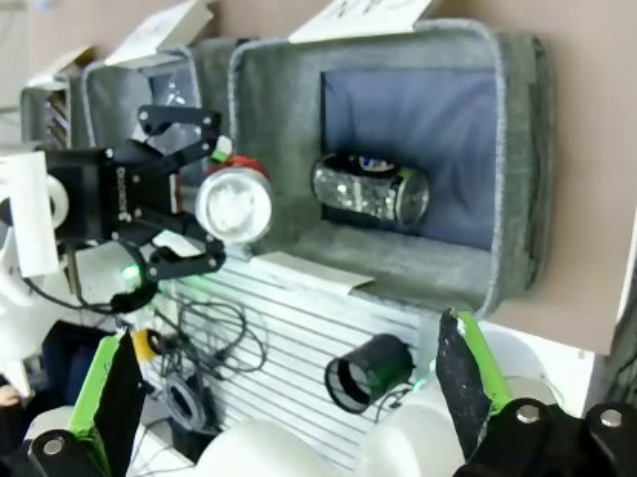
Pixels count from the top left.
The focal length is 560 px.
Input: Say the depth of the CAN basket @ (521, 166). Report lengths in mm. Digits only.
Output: 367
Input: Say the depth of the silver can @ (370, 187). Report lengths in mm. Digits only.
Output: 512
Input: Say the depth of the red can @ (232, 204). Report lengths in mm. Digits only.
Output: 395
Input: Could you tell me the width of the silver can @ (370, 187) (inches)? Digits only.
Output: 2.2
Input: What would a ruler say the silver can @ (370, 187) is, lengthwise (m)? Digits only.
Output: 0.119
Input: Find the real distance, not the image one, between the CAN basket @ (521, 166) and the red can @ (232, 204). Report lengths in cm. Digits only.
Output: 20.8
